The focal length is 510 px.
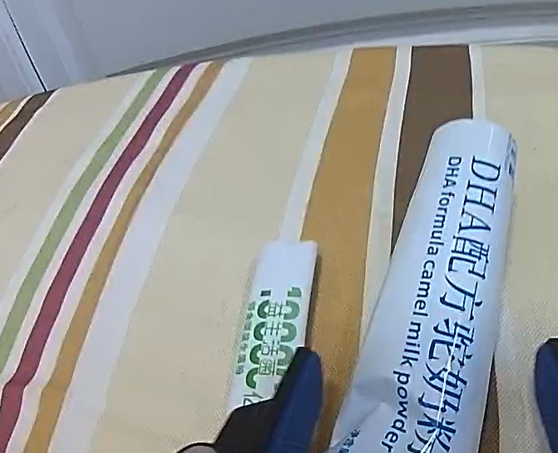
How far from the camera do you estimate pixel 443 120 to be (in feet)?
0.66

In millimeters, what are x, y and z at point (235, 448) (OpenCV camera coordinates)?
(-10, 40, 88)

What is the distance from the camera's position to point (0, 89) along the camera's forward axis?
59.0cm

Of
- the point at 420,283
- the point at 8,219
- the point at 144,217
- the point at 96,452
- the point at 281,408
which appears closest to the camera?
the point at 281,408

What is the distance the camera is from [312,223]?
0.591ft

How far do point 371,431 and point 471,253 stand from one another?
0.165 ft

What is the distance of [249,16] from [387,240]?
422 mm

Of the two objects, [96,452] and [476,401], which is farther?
[96,452]

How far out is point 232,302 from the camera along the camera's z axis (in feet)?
0.55

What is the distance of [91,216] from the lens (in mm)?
222

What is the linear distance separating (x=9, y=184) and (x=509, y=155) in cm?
26.5

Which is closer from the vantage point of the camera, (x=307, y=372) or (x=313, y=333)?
(x=307, y=372)

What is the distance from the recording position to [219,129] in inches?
9.45

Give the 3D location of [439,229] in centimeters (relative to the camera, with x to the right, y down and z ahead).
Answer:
(4.1, 0.1, 12.8)

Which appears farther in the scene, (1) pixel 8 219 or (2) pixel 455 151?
(1) pixel 8 219

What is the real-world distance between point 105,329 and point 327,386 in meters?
0.09

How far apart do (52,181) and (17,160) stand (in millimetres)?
57

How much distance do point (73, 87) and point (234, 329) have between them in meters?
0.26

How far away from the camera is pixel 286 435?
0.312 feet

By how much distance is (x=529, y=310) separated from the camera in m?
0.13

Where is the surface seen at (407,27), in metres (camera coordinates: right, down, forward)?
(0.129, -0.215, 0.506)

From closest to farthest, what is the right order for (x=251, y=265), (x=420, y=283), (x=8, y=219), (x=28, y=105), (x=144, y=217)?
1. (x=420, y=283)
2. (x=251, y=265)
3. (x=144, y=217)
4. (x=8, y=219)
5. (x=28, y=105)

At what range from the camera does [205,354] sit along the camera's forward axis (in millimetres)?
155
